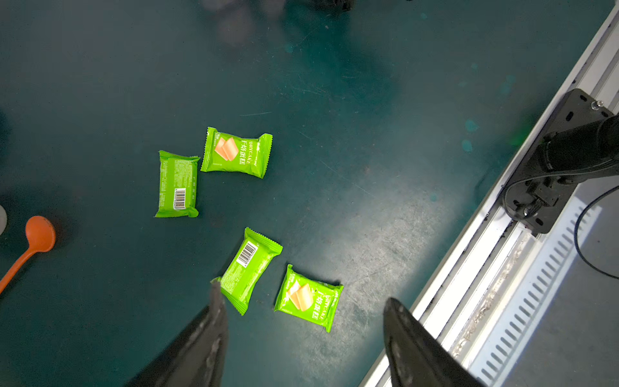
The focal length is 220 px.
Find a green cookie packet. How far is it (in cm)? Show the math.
Pixel: (179, 167)
Edges: (176, 216), (180, 155)
Apparent span = √((180 − 176)² + (216 − 155)²) = 61 px
True span ≈ 7.2 cm
Distance = focal length × true span ÷ apparent span = 220 × 7.2 ÷ 61 = 26.0 cm
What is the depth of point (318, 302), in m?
0.258
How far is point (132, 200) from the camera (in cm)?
28.2
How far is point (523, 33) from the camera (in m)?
0.323
